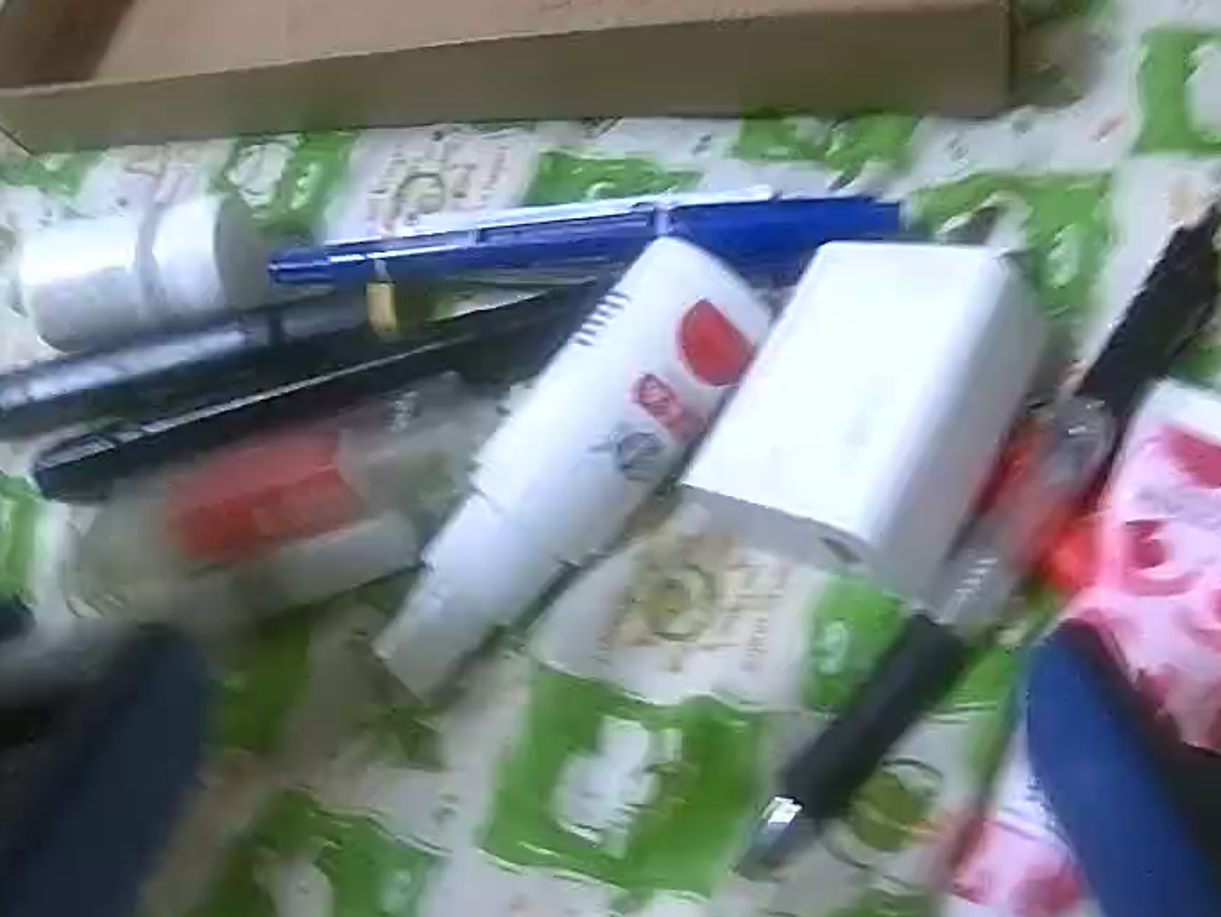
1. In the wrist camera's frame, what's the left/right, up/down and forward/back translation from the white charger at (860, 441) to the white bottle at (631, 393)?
3.6 cm to the left, 0.7 cm up, 2.3 cm forward
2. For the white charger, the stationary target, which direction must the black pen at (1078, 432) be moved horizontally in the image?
left
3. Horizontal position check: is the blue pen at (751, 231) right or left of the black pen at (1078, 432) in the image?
left
